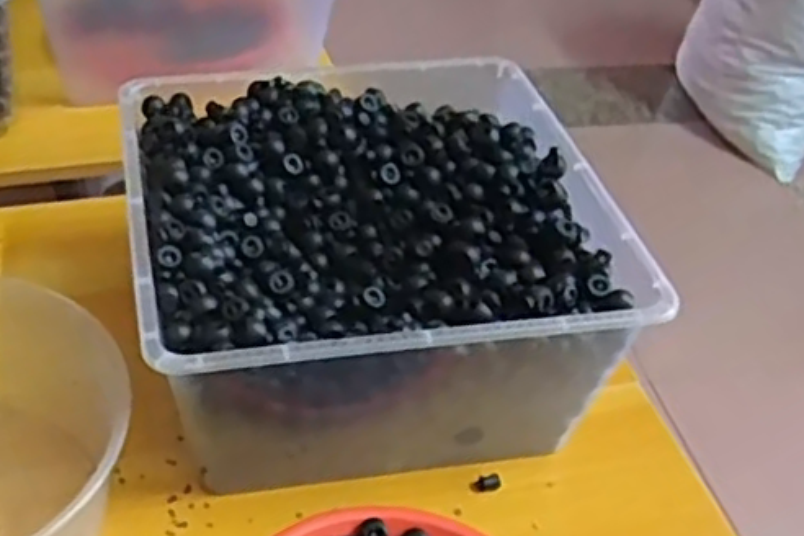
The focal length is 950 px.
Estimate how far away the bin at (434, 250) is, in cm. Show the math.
Endpoints: (132, 290), (674, 290)
Real size ≈ 37.4 cm
Apparent size = 674 - 132 = 542 px
Distance = focal length × real size / apparent size = 950 × 37.4 / 542 = 65.6 cm
